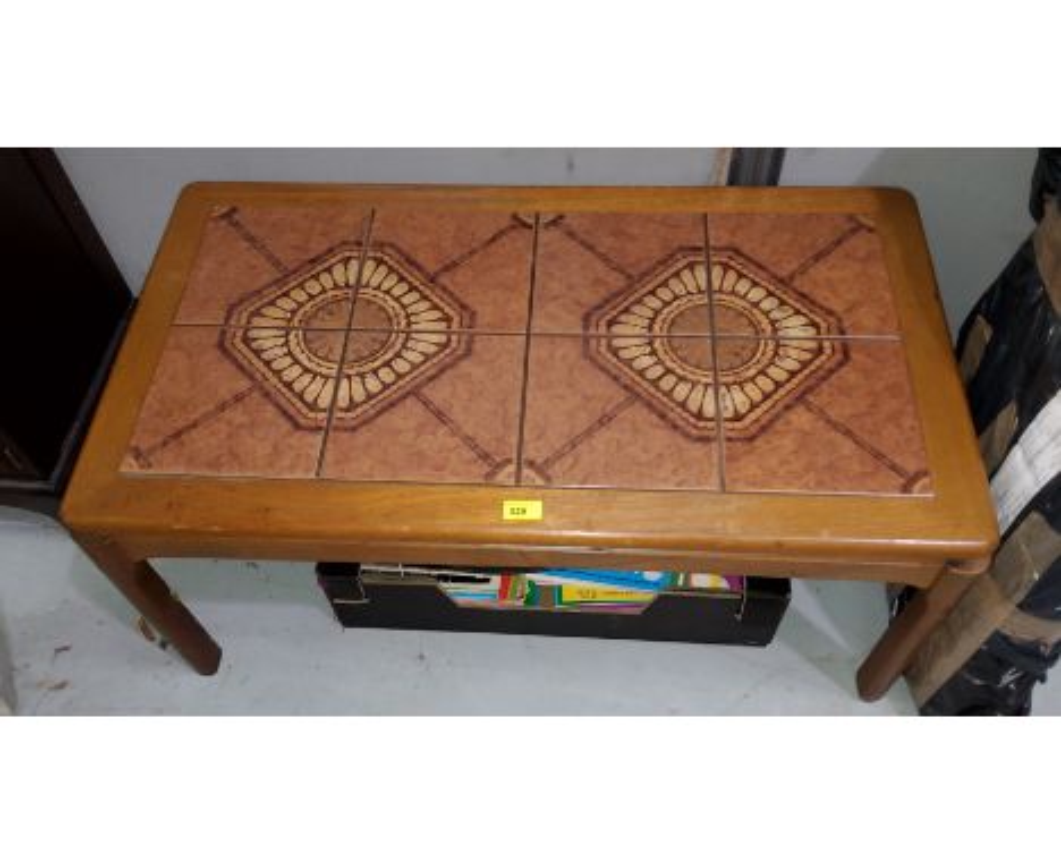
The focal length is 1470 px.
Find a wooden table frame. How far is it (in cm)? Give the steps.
Pixel: (572, 518)
Endpoints: (75, 470), (980, 463)
Span in the image = √((980 - 75)² + (470 - 463)²) = 905 px
Physical span ≈ 94.8 cm
Depth = focal length × physical span / span in the image = 1470 × 94.8 / 905 = 154.0 cm
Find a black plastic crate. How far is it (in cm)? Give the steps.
Pixel: (649, 622)
Endpoints: (327, 595), (781, 617)
Span in the image = √((781 - 327)² + (617 - 595)²) = 455 px
Physical span ≈ 57.2 cm
Depth = focal length × physical span / span in the image = 1470 × 57.2 / 455 = 184.8 cm
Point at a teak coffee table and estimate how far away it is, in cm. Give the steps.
Pixel: (540, 395)
Endpoints: (112, 388), (962, 395)
Span in the image = √((962 - 112)² + (395 - 388)²) = 850 px
Physical span ≈ 93.0 cm
Depth = focal length × physical span / span in the image = 1470 × 93.0 / 850 = 160.8 cm
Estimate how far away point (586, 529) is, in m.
1.51
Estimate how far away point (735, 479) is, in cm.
153.2
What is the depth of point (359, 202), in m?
1.77
